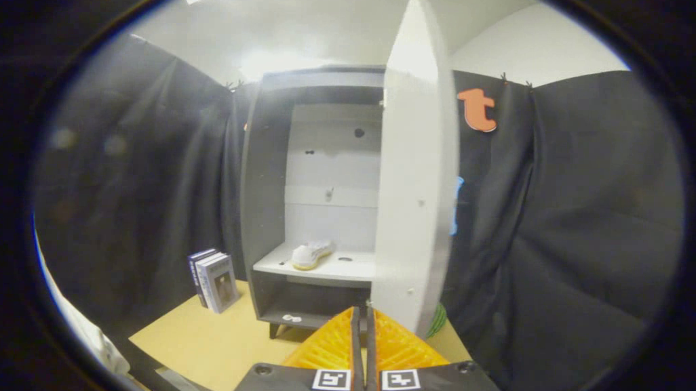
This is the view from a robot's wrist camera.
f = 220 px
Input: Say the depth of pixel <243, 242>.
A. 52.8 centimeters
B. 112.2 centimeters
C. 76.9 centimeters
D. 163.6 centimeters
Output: A. 52.8 centimeters
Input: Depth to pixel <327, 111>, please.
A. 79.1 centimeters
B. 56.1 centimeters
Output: A. 79.1 centimeters
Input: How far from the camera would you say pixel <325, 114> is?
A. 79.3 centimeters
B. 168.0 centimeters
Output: A. 79.3 centimeters
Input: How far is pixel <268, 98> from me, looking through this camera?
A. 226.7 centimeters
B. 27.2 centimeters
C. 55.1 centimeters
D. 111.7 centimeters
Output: C. 55.1 centimeters
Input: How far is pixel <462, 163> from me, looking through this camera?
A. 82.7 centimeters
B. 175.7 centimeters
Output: A. 82.7 centimeters
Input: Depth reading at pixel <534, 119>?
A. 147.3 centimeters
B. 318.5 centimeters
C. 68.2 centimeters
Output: C. 68.2 centimeters
